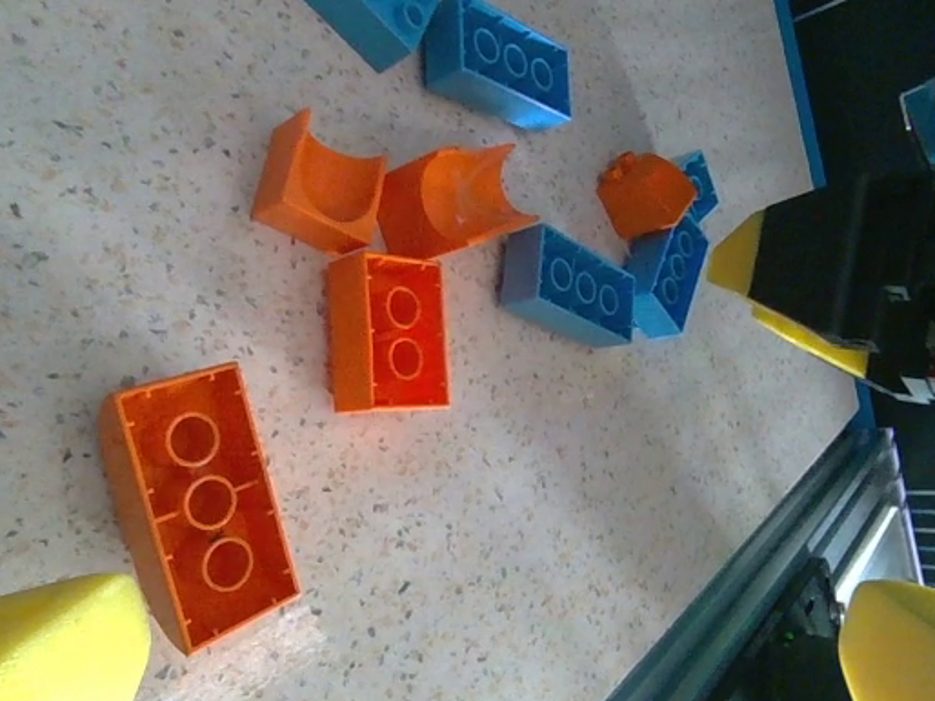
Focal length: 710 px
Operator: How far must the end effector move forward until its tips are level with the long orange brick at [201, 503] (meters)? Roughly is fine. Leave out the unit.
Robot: 0.07
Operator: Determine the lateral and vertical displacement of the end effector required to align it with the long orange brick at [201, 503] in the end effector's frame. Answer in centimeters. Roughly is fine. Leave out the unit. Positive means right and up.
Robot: -7, -4
